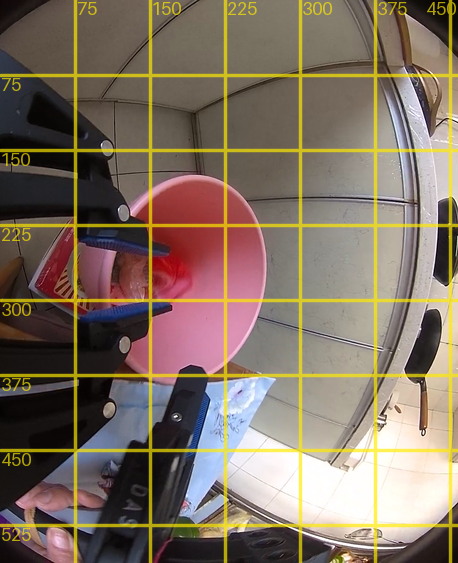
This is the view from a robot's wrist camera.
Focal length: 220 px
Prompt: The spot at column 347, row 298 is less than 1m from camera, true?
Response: yes

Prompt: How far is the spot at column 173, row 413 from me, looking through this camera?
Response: ~0.096m

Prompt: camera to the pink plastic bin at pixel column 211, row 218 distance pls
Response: ~0.278m

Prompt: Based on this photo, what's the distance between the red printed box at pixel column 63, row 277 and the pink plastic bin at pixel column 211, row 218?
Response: ~0.263m

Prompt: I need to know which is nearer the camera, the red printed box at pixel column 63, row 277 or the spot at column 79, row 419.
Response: the spot at column 79, row 419

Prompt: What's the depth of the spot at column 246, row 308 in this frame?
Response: ~0.304m

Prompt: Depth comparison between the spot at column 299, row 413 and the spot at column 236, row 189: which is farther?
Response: the spot at column 299, row 413

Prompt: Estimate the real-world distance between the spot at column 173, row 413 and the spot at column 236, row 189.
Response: ~0.655m

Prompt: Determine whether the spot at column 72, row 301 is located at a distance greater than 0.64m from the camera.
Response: no

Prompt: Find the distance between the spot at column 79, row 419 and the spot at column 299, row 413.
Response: ~0.947m

